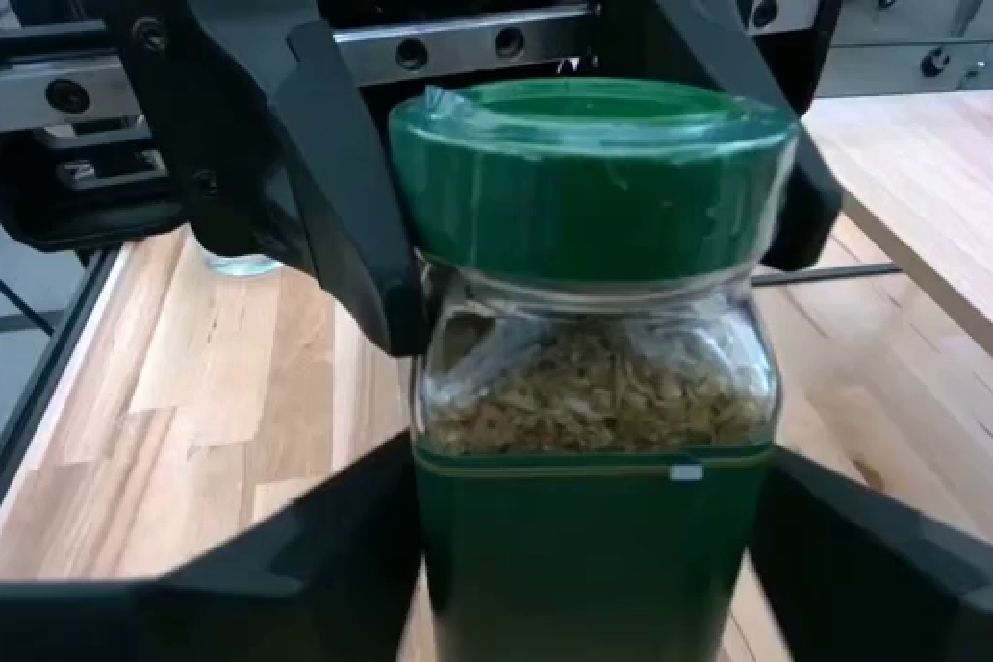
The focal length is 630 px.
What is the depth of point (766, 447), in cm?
7.4
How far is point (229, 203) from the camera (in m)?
0.11
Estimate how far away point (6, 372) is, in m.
1.52
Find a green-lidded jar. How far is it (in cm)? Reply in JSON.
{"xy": [591, 185], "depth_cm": 5.7}
